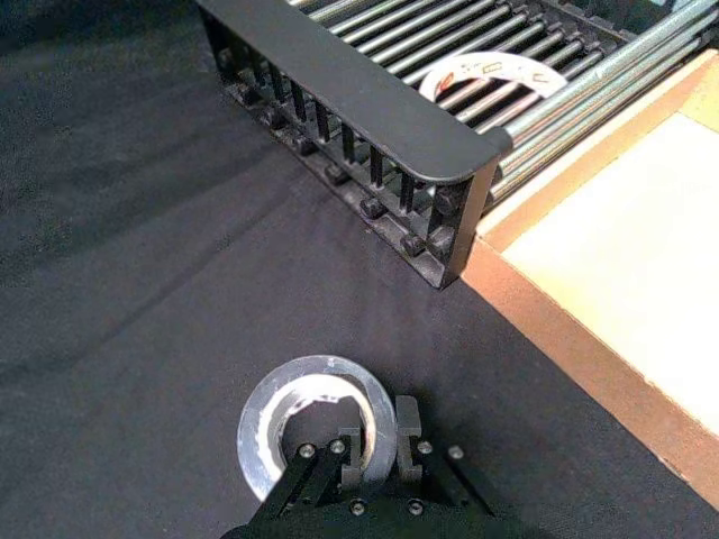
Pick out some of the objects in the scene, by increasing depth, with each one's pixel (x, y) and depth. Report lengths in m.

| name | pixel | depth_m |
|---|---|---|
| black metal roller rack | [420, 177] | 0.145 |
| cardboard box | [607, 261] | 0.225 |
| white tape roll | [539, 78] | 0.273 |

